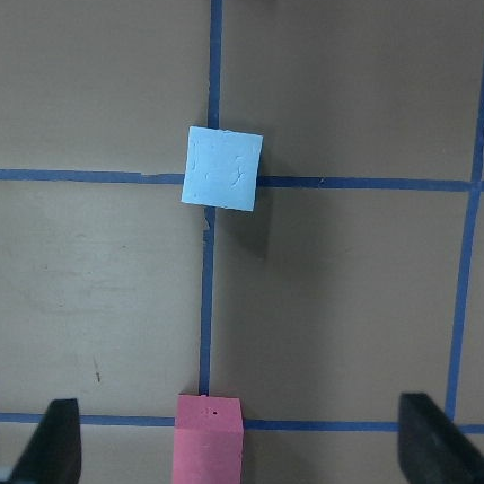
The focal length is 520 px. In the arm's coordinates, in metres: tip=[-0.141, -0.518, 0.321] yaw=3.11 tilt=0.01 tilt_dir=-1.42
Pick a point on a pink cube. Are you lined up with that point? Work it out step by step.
Pink cube: at (208, 425)
Spot straight below the gripper: (211, 244)
Gap right in the image ≈ -0.007 m
Gap up in the image ≈ -0.152 m
Image right, in the arm's axes = (cos(yaw), sin(yaw)) = (cos(3.11), sin(3.11)) = (-1.000, 0.032)
Image up, in the arm's axes = (-sin(yaw), cos(yaw)) = (-0.032, -1.000)
Move = gap right × image right + gap up × image up = -0.007 × (-1.000, 0.032) + (-0.152) × (-0.032, -1.000) = (0.012, 0.152) m
New position = tip + move = (-0.141, -0.518) + (0.012, 0.152) = (-0.129, -0.366) m
Distance to move = √(0.012² + 0.152²) = 0.152 m
Lined up (within 0.02 m)? 0.152 ≥ 0.02, so no
